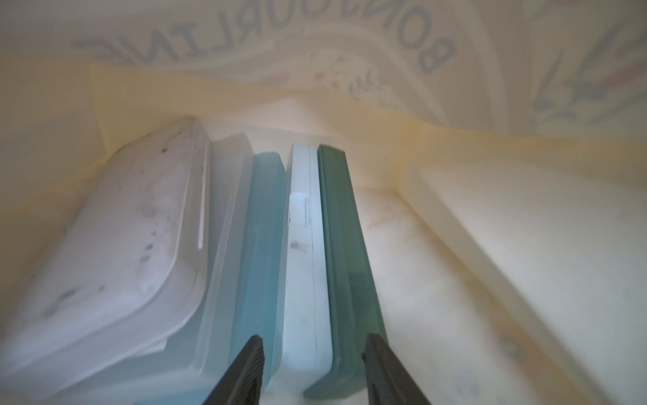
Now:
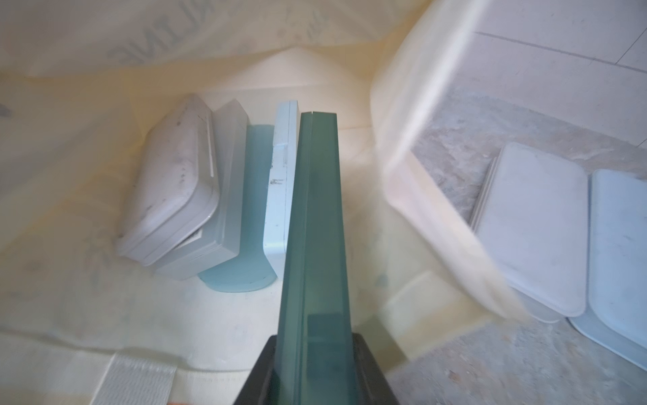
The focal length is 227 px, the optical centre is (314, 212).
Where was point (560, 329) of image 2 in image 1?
out of view
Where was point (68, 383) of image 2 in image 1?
out of view
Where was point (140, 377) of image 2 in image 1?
out of view
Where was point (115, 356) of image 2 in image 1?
out of view
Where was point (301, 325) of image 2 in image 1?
moved
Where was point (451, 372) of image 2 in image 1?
out of view
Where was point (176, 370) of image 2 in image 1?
out of view
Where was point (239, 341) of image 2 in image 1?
out of view
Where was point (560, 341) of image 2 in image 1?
out of view
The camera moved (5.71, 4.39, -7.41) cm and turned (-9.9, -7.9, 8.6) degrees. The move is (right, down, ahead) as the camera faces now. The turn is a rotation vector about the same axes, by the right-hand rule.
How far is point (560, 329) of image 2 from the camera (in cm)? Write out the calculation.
Match in image 1: out of view, so can't triangulate
Depth by eye ≈ 19.4 cm
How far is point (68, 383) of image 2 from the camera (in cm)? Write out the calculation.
Match in image 1: out of view, so can't triangulate
Depth by eye ≈ 17.5 cm
